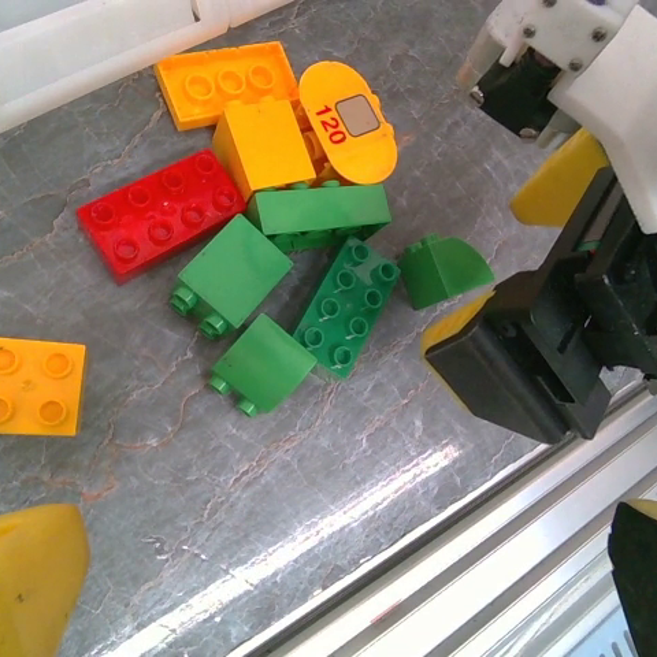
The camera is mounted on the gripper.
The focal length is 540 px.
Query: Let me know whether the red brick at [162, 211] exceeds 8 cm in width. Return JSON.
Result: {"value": false}
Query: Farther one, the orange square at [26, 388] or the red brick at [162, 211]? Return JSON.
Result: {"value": "red brick"}
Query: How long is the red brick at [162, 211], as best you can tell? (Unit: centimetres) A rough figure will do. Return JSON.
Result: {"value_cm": 6}
